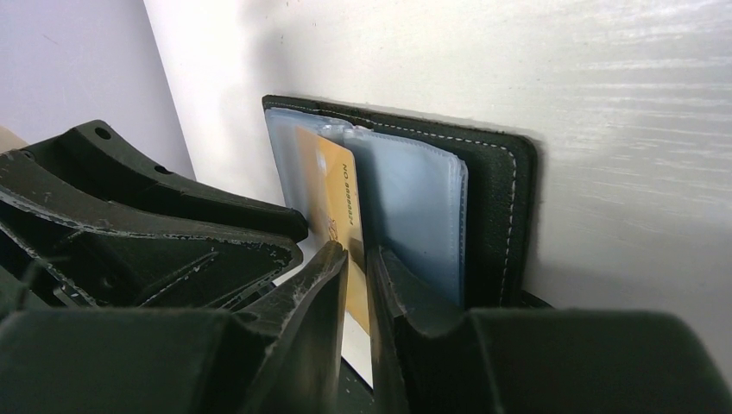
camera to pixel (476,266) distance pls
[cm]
approximately 10.4cm
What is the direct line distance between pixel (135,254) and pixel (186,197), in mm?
approximately 38mm
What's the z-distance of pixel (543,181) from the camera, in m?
approximately 0.085m
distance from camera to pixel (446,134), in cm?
approximately 10.2cm
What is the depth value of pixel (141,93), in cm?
approximately 57.2cm
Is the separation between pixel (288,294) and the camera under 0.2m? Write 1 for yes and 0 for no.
1
